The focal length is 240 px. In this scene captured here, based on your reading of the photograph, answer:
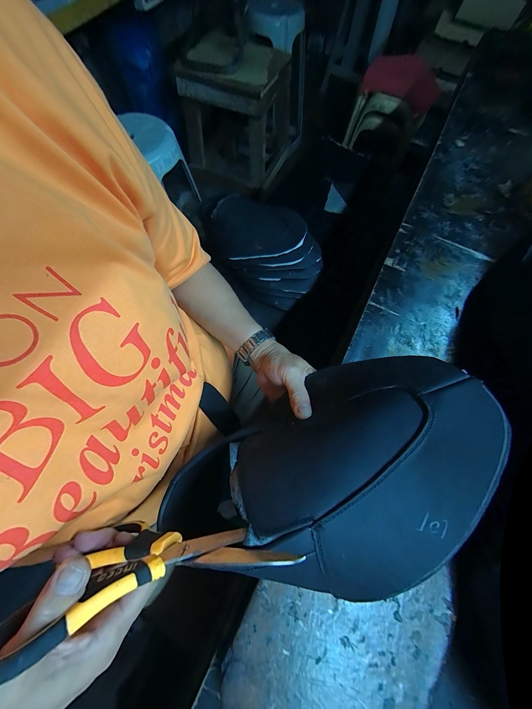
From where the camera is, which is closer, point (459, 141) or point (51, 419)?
point (51, 419)

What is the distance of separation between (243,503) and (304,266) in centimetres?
46.6

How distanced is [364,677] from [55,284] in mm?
392

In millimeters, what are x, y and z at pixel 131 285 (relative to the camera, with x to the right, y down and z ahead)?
(-100, -52, 179)

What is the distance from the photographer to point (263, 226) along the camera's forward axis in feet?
1.671

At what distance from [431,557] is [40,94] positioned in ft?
1.114

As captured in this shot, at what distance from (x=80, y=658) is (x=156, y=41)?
1995mm

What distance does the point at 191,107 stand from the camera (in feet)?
4.014

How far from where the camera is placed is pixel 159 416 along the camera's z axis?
0.237 metres

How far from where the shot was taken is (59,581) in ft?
0.444

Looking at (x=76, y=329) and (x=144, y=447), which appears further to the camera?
(x=144, y=447)

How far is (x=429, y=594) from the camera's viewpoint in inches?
9.01

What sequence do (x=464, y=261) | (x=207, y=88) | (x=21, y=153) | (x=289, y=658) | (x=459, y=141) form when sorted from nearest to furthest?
(x=21, y=153) < (x=289, y=658) < (x=464, y=261) < (x=459, y=141) < (x=207, y=88)

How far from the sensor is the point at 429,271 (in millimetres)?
380

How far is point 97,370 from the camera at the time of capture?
156mm

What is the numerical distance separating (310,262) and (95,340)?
466mm

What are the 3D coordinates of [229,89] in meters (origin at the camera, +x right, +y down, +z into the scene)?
(-0.150, -1.093, 0.989)

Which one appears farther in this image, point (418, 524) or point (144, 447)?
point (144, 447)

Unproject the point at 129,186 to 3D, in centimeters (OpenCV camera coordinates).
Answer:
(-9.7, -11.9, 16.9)

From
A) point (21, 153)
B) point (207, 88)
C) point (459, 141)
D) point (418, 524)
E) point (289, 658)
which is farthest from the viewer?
point (207, 88)

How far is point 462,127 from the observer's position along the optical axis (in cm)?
50.2

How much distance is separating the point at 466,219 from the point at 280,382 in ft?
1.451

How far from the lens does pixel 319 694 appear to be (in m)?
0.205
